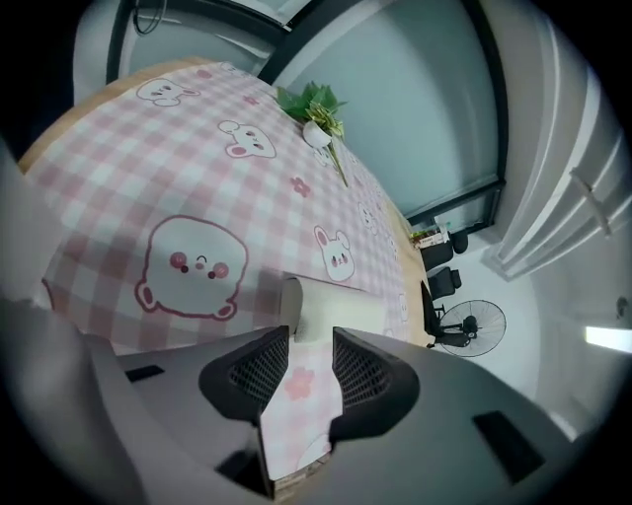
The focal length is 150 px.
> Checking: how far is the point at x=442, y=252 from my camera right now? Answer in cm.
118.2
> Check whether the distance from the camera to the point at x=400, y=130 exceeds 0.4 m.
yes
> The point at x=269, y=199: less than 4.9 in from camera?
no
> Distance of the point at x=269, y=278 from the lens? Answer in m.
0.144
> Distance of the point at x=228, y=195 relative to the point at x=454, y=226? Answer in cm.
234.2
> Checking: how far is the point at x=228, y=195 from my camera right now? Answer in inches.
5.5
